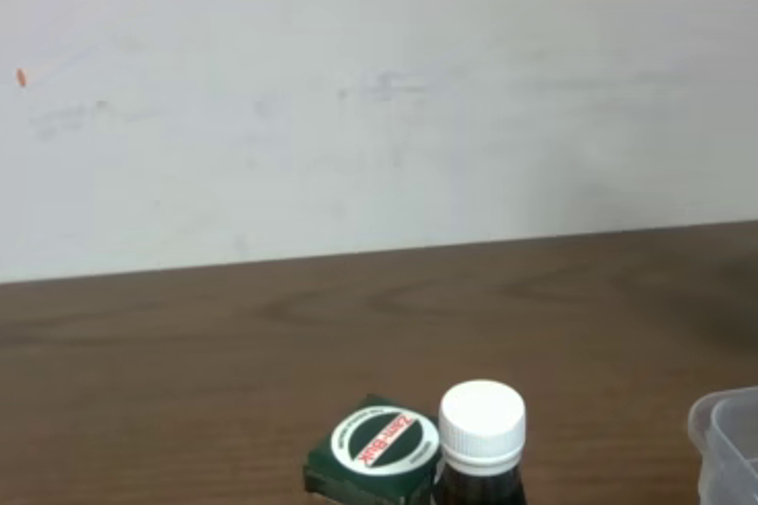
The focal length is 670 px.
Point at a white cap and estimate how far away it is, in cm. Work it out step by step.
Pixel: (480, 415)
Endpoints: (481, 380), (481, 475)
Apparent span = 475 − 380 = 95 px
Real span ≈ 3.3 cm
Distance = focal length × real span ÷ apparent span = 670 × 3.3 ÷ 95 = 23.3 cm
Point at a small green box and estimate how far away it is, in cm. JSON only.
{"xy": [371, 464], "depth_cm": 33.4}
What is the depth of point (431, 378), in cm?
44.4
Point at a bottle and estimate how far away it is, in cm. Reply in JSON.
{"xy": [476, 503], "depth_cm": 23.4}
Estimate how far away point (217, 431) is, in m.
0.402
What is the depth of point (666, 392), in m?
0.422
